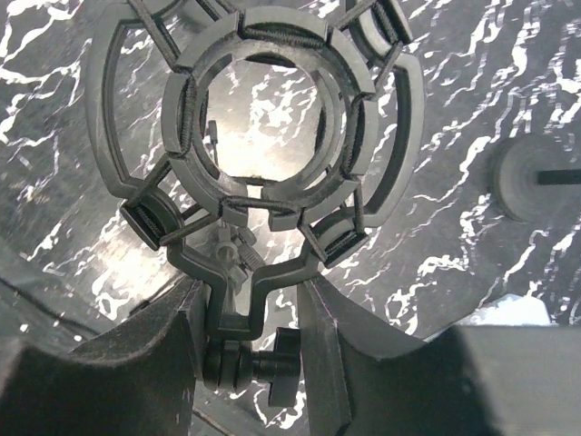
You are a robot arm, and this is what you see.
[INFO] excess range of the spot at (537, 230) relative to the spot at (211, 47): 0.42 m
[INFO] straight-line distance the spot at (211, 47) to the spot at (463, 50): 0.46 m
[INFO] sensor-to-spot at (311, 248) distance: 0.12 m
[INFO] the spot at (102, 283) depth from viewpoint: 0.38 m
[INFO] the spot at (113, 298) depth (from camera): 0.39 m
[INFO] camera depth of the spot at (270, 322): 0.43 m
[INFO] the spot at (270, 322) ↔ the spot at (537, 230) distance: 0.36 m
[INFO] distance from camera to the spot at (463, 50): 0.47 m
